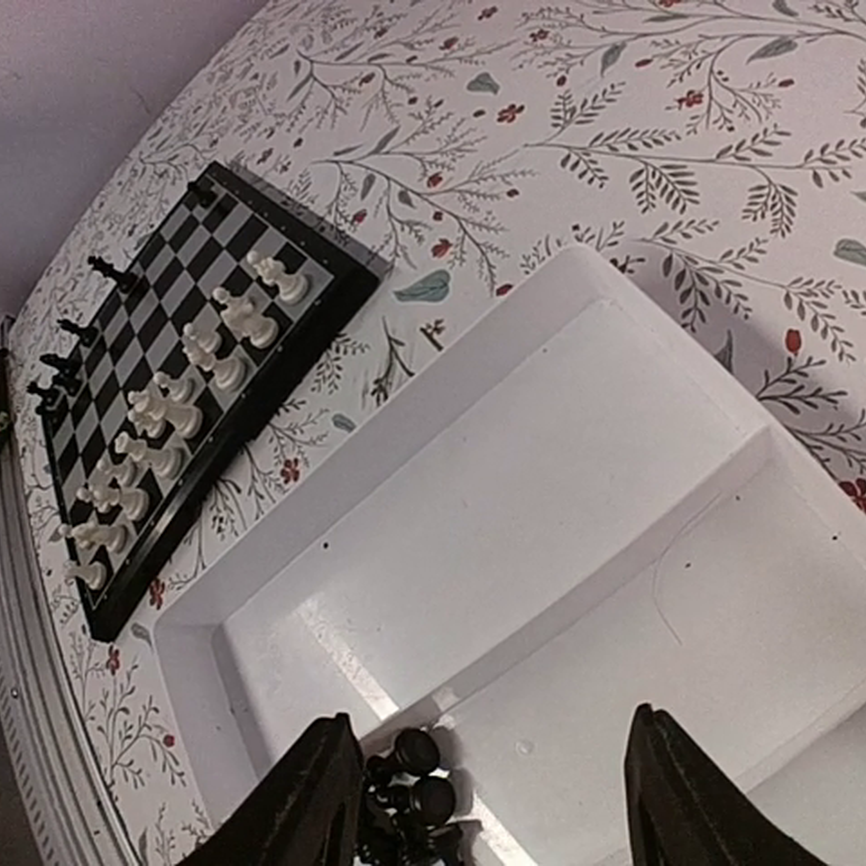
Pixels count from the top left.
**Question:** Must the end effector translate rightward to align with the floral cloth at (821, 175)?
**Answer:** yep

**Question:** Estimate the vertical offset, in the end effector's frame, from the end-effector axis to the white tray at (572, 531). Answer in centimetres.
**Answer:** down by 4.0 cm

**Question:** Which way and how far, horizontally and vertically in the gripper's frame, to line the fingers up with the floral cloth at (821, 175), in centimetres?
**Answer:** right by 14.7 cm, up by 9.1 cm

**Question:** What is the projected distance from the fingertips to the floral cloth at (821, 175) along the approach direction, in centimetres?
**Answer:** 18.6 cm

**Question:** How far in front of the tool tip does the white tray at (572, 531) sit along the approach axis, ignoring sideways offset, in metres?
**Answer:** 0.121 m

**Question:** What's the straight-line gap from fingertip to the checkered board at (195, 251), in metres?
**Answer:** 0.425 m

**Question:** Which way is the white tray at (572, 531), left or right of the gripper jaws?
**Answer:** right

